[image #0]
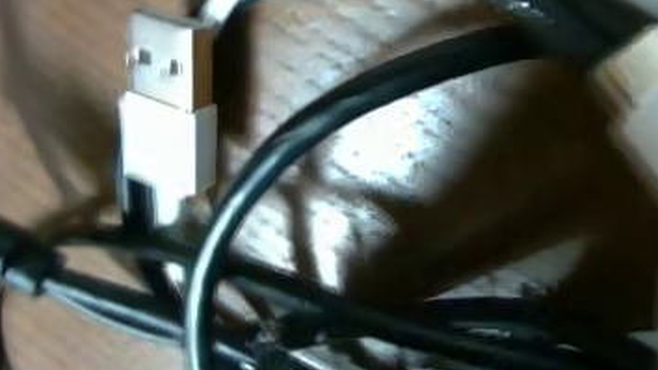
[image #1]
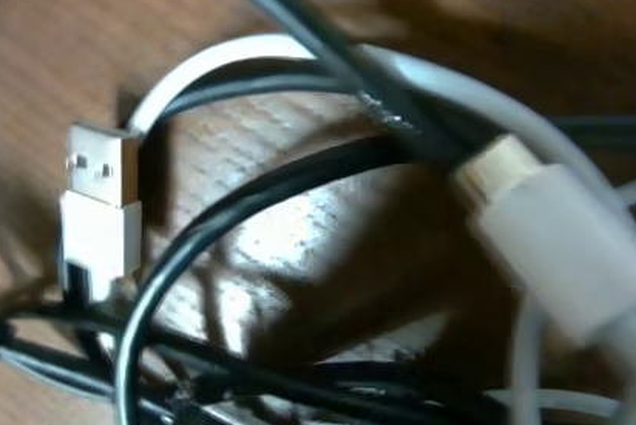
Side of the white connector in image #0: left.
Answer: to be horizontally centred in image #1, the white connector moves right.
